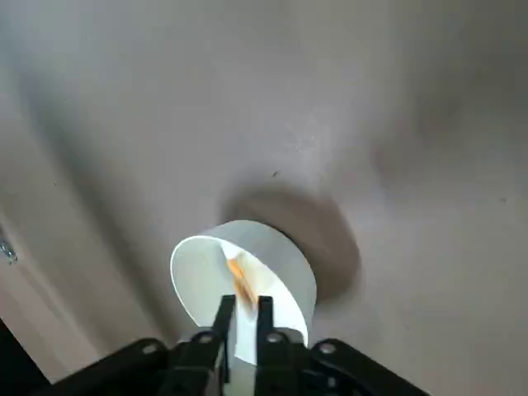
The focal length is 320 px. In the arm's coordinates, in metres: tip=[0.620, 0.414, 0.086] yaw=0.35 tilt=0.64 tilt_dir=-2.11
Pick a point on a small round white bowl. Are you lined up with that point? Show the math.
Small round white bowl: at (284, 256)
Where the gripper would land if lowered straight down: (314, 228)
Offset right in the picture ≈ -0.010 m
Offset up in the picture ≈ -0.012 m
Picture right, in the arm's axes = (cos(yaw), sin(yaw)) = (cos(0.35), sin(0.35)) = (0.939, 0.343)
Picture up, in the arm's axes = (-sin(yaw), cos(yaw)) = (-0.343, 0.939)
Move = offset right * picture right + offset up * picture up = -0.010 * (0.939, 0.343) + (-0.012) * (-0.343, 0.939) = (-0.005, -0.015) m
Goal = tip + move = (0.620, 0.414) + (-0.005, -0.015) = (0.615, 0.399) m
Distance to move = sqrt((-0.005)^2 + (-0.015)^2) = 0.016 m
Lined up (within 0.02 m)? 0.016 < 0.02, so yes
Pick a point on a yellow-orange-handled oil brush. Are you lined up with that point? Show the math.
Yellow-orange-handled oil brush: at (240, 279)
Where the gripper would land if lowered straight down: (314, 228)
Offset right in the picture ≈ -0.052 m
Offset up in the picture ≈ -0.057 m
Picture right, in the arm's axes = (cos(yaw), sin(yaw)) = (cos(0.35), sin(0.35)) = (0.939, 0.343)
Picture up, in the arm's axes = (-sin(yaw), cos(yaw)) = (-0.343, 0.939)
Move = offset right * picture right + offset up * picture up = -0.052 * (0.939, 0.343) + (-0.057) * (-0.343, 0.939) = (-0.029, -0.071) m
Goal = tip + move = (0.620, 0.414) + (-0.029, -0.071) = (0.591, 0.343) m
Distance to move = sqrt((-0.029)^2 + (-0.071)^2) = 0.077 m
Lined up (within 0.02 m)? 0.077 >= 0.02, so no
